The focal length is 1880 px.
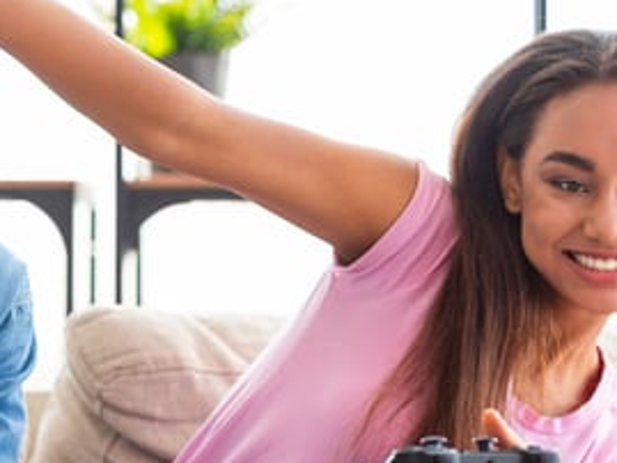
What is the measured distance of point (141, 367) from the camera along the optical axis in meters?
2.13

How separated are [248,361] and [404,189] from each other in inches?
18.4

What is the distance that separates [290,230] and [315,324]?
1472mm

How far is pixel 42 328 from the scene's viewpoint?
3.24 meters

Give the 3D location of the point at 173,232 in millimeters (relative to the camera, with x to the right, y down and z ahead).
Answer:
(-236, 2, 3281)

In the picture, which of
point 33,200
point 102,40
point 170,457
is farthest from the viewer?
point 33,200

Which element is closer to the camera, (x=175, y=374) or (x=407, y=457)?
(x=407, y=457)

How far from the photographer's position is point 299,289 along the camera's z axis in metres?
3.30

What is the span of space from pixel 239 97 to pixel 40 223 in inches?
16.3

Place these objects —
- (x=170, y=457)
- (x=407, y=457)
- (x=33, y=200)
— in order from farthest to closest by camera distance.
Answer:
(x=33, y=200) > (x=170, y=457) > (x=407, y=457)

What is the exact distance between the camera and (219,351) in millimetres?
2188

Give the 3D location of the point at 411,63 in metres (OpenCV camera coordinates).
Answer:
(0.18, -0.29, 3.26)

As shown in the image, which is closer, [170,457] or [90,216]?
[170,457]

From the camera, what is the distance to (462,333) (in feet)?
5.78

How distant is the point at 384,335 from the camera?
178 cm

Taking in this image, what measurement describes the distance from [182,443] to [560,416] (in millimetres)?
481

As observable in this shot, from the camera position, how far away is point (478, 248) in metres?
1.79

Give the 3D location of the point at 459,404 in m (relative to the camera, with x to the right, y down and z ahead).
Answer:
(0.14, 0.16, 1.73)

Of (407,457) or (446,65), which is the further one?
(446,65)

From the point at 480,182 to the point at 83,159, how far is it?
1.54 meters

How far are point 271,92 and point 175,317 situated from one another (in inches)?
43.2

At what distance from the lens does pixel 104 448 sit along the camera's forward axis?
6.97 feet

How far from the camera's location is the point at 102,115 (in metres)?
1.68
